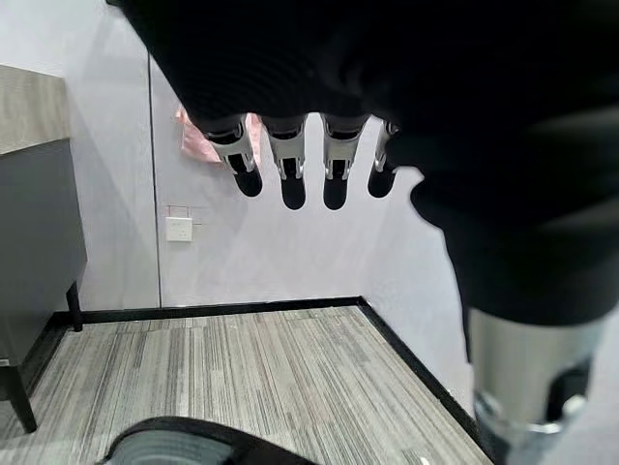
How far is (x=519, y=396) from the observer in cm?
7.8

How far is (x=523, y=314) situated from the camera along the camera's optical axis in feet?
0.21

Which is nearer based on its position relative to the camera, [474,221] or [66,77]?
[474,221]

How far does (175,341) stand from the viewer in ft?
2.98

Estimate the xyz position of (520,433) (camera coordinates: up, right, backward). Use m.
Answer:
(-0.049, 0.055, -0.082)

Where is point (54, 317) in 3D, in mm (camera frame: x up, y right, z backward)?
(-196, -770, -883)

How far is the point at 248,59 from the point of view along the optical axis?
70 mm

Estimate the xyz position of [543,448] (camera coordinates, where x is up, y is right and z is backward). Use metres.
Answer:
(-0.054, 0.062, -0.082)

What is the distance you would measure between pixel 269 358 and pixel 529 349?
92.8 cm

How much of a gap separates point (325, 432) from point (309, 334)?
329mm

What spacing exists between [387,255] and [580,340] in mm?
1078

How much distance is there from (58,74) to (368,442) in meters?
1.16

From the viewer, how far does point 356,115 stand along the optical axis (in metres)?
0.09

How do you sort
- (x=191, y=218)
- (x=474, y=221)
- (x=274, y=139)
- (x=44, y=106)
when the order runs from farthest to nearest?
(x=191, y=218), (x=44, y=106), (x=274, y=139), (x=474, y=221)

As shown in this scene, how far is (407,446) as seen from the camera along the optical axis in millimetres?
770

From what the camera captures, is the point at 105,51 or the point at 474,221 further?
the point at 105,51

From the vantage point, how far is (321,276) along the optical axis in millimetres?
1119

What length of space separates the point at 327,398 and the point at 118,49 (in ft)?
3.38

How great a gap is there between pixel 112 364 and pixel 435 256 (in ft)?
3.16

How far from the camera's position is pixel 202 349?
0.90 metres

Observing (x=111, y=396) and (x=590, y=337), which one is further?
(x=111, y=396)

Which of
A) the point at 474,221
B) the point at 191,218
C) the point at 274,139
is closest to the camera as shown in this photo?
the point at 474,221

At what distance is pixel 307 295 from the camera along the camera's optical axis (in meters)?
1.13
